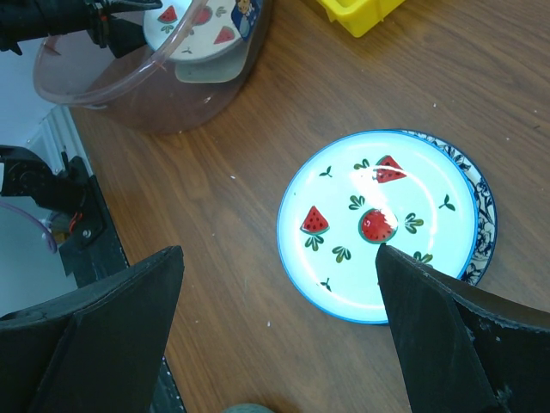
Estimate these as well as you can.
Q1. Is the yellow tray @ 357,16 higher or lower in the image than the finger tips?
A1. In the image, the yellow tray @ 357,16 appears higher than the finger tips.

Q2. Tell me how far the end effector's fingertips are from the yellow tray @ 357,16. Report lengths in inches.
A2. 15.3 inches away.

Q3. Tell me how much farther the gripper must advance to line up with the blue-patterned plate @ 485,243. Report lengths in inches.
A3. 3.9 inches ahead.

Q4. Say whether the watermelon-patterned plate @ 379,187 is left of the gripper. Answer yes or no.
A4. No

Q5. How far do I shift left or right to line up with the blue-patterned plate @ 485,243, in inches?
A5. Looks like 7.7 inches right.

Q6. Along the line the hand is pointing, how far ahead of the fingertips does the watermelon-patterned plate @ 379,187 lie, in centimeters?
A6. 17.5 centimeters more.

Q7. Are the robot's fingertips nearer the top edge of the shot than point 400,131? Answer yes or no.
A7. No.

